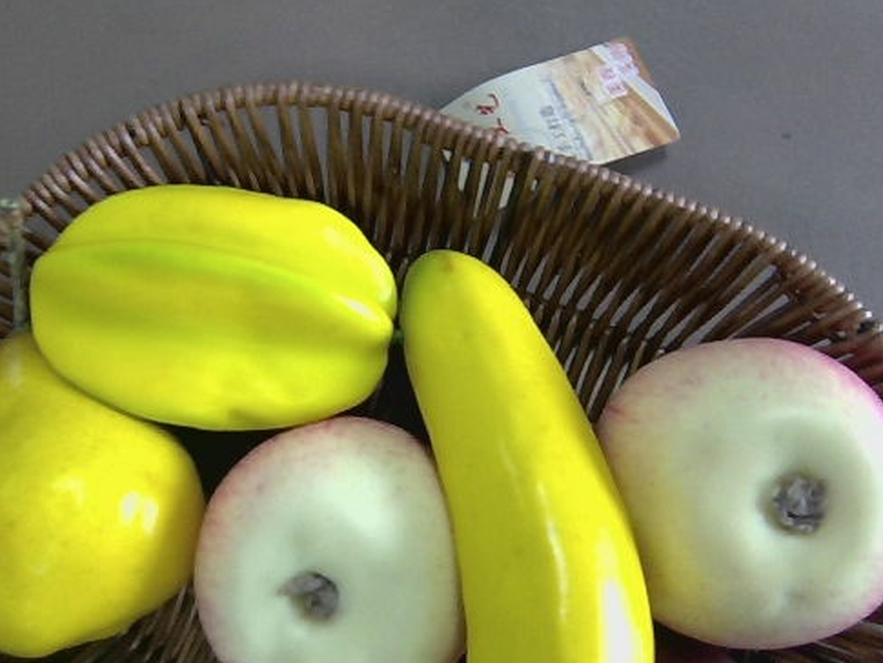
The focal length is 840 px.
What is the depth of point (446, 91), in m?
0.286
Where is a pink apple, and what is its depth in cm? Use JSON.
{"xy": [761, 465], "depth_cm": 19.5}
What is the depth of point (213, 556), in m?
0.210
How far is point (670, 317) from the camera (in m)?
0.260
